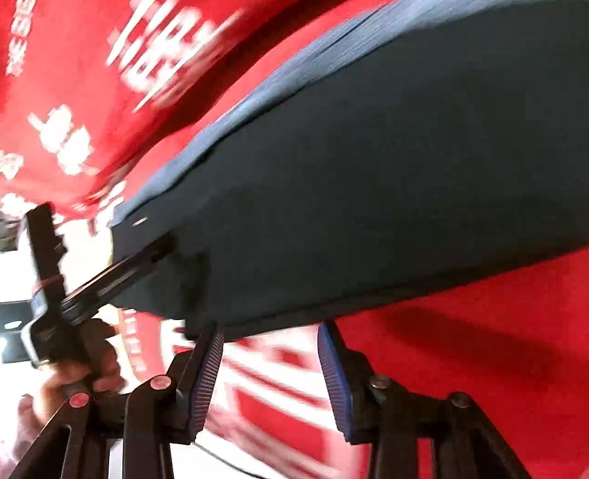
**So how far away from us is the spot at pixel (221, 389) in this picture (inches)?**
9.4 inches

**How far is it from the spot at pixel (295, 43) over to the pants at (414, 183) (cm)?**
19.1 centimeters

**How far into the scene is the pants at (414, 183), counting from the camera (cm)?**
14.0 centimeters

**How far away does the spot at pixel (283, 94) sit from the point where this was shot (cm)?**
20.6 centimeters

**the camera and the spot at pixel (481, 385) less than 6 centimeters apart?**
no

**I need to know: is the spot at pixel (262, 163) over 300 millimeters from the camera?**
no

